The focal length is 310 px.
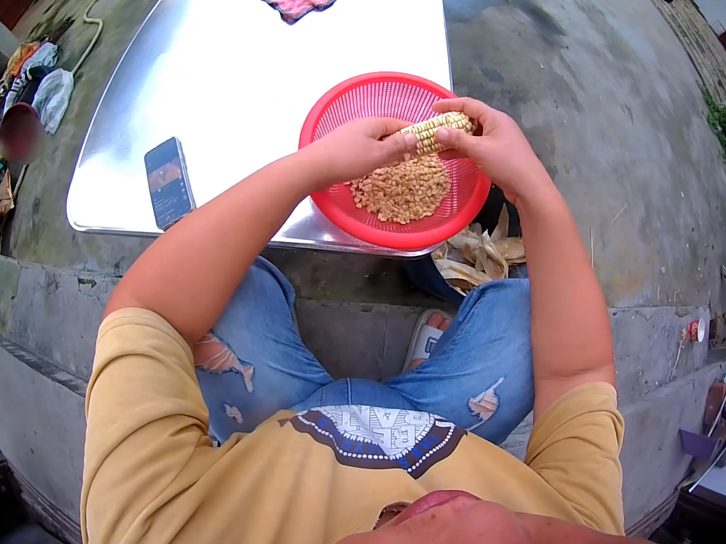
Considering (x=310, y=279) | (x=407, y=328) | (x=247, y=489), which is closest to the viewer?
(x=247, y=489)

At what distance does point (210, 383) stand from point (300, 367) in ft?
0.418

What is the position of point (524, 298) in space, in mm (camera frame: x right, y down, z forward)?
(215, 37, 368)

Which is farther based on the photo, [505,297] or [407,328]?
[407,328]

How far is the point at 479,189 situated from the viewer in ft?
1.235

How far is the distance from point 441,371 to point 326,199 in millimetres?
284

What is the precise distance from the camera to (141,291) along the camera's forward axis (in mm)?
211

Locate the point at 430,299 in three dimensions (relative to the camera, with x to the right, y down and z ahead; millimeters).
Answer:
(214, 89, 964)

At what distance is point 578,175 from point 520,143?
1.113 m

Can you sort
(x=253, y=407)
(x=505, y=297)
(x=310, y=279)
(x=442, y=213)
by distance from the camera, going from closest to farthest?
(x=253, y=407)
(x=505, y=297)
(x=442, y=213)
(x=310, y=279)

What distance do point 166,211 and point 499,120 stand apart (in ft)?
1.606

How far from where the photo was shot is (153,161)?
0.418m

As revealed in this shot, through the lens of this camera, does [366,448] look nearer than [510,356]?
Yes

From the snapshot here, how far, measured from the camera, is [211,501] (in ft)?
0.430

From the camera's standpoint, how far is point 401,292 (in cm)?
97.5

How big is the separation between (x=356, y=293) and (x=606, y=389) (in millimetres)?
784

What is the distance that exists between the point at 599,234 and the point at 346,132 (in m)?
1.254

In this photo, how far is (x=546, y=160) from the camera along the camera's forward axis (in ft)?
3.388

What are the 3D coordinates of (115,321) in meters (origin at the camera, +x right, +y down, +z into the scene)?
(-0.202, 0.043, 0.189)

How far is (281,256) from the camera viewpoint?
0.949 m

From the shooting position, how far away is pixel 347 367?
751 mm

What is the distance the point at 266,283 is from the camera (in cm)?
36.9

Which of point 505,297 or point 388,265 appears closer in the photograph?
point 505,297
